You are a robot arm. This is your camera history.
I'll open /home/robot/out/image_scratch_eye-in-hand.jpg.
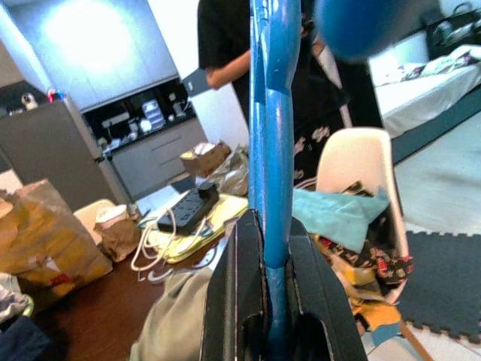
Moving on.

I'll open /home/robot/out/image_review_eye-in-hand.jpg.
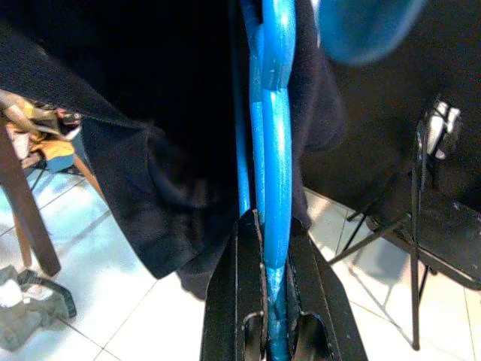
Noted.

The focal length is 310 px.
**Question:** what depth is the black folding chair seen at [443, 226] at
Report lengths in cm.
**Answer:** 93.6

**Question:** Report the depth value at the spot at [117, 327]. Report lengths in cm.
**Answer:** 88.8

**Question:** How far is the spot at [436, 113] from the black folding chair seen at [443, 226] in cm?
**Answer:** 36.1

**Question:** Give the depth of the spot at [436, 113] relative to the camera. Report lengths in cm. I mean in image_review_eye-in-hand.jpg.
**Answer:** 81.2

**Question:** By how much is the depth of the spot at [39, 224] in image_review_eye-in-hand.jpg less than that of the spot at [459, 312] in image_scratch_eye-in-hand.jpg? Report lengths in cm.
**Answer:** 21.1

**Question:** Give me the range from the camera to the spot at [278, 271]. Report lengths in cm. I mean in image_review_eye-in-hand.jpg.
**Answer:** 7.6

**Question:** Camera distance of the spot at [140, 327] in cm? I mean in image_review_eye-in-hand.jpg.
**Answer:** 89.4

